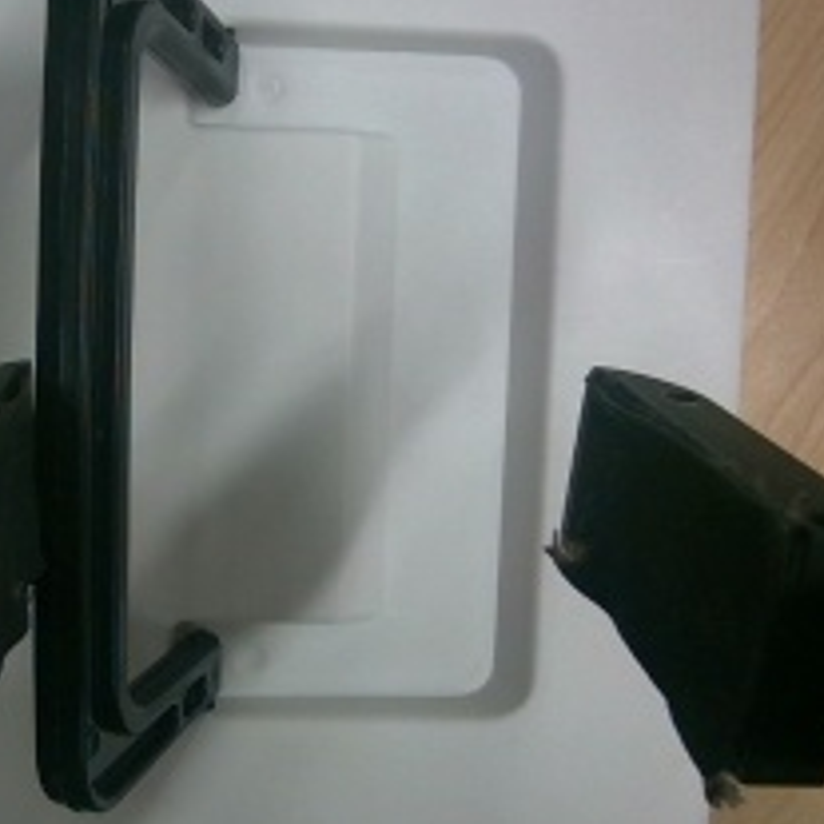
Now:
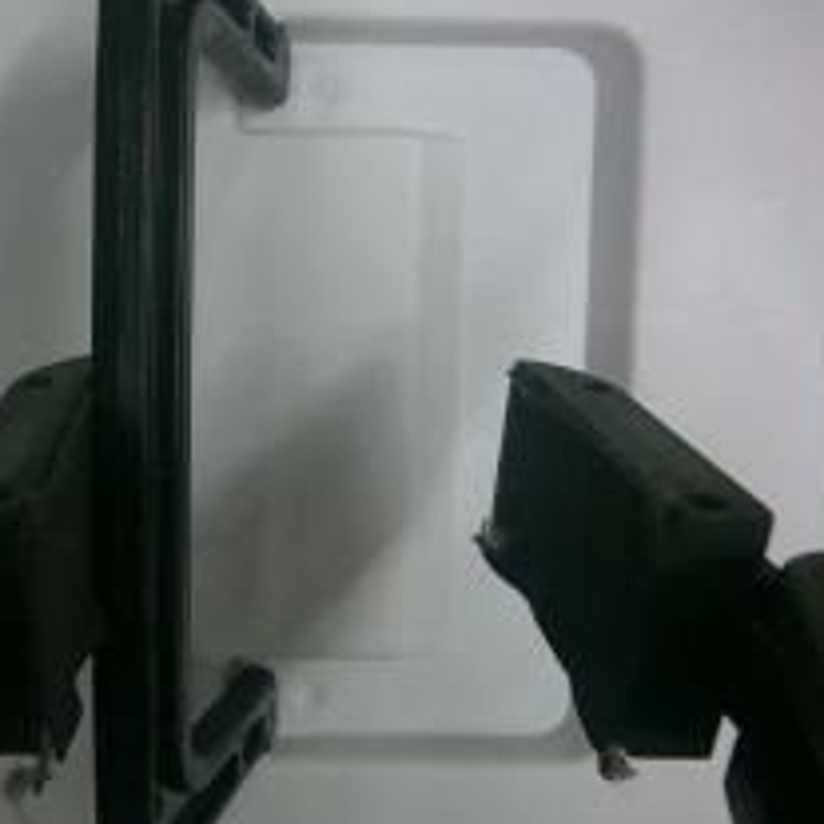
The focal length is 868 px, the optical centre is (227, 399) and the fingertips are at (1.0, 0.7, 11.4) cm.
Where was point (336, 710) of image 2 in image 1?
[277, 672]
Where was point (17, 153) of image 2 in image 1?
out of view
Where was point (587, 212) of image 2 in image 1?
[513, 209]
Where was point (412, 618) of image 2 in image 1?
[349, 586]
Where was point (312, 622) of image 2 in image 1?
[255, 591]
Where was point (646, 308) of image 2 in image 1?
[564, 299]
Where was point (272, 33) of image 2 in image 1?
[220, 36]
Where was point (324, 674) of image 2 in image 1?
[266, 638]
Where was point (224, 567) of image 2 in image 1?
[169, 538]
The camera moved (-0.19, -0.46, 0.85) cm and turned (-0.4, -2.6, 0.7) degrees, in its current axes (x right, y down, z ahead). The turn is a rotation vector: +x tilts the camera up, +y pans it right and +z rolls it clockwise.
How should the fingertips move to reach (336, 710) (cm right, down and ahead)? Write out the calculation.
Same point in image 1: (277, 672)
Lens distortion: small
Corrected for the turn = (277, 672) rotated by (0.4, 2.6, -0.7) degrees = (320, 665)
Disparity in y = 665 - 710 = -45 px
Pixels from centre = 665 - 399 = 266 px
Depth = (focal length * move down - pixels from centre * move ahead) / disparity = (868 * (-0.46) - 266 * 0.85) / (-45) = (-399.28 - 226.1) / (-45) = -625.38 / (-45) = 13.9 cm
Right of the camera = (x - centre x) * depth / focal length = (336 - 227) * 13.9 / 868 = 1.7 cm
Down from the camera = (y - centre y) * depth / focal length = (710 - 399) * 13.9 / 868 = 5.0 cm
Offset = (right, down, depth) - fingertips = (1.7, 5.0, 13.9) - (1.0, 0.7, 11.4) = (0.7, 4.3, 2.5) cm
Would the fingertips close on that exact spot? no
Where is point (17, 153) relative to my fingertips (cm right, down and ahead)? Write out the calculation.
Same point in image 1: out of view, so can't triangulate
Estimated depth: about 13.8 cm
Right of the camera = (x - centre x) * depth / focal length = (17 - 227) * 13.8 / 868 = -3.3 cm
Down from the camera = (y - centre y) * depth / focal length = (153 - 399) * 13.8 / 868 = -3.9 cm
Offset = (right, down, depth) - fingertips = (-3.3, -3.9, 13.8) - (1.0, 0.7, 11.4) = (-4.3, -4.6, 2.4) cm
Would the fingertips close on that exact spot? no
